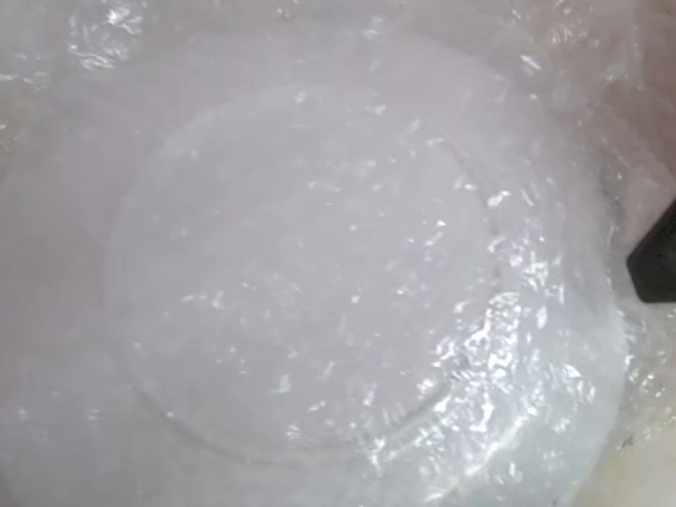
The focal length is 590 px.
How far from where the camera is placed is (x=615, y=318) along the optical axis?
0.192 metres

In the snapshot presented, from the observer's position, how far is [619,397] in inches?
7.13

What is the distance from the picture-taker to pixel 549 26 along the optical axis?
0.246 m

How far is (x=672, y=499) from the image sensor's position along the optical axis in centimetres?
16.6

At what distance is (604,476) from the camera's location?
172 mm

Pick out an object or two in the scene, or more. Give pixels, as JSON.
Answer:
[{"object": "plate", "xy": [292, 342]}]
